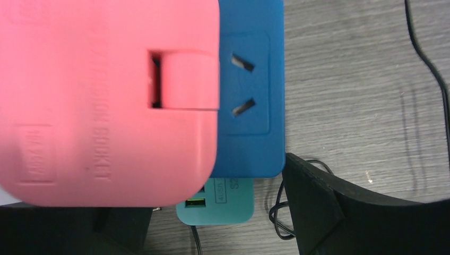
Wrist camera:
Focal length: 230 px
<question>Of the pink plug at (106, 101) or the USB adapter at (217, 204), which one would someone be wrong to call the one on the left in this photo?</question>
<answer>the USB adapter</answer>
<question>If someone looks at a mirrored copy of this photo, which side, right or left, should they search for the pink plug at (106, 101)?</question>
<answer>right</answer>
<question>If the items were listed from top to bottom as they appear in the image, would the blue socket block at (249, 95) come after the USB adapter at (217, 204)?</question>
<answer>no</answer>
